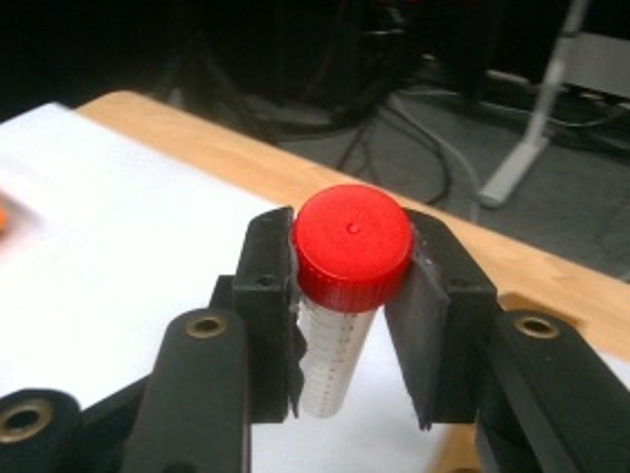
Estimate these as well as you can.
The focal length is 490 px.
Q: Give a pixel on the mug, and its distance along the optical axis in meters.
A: I can't tell, because I don't see any mug.
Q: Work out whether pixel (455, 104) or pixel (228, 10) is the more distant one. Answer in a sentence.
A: Of the pair pixel (455, 104) and pixel (228, 10), the one farther out is pixel (455, 104).
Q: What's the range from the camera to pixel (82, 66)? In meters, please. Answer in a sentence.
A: The distance between the lens and pixel (82, 66) is 1.25 m.
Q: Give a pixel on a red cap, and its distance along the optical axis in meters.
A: (354, 246), 0.07 m
